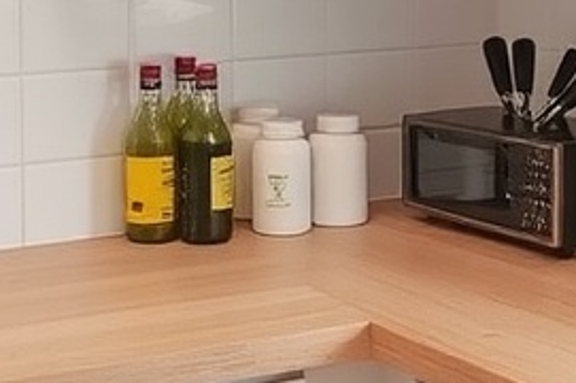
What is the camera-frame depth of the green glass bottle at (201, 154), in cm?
227.3
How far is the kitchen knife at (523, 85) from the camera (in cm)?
228.7
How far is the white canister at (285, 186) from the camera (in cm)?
232.4
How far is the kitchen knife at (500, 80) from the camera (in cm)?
232.8
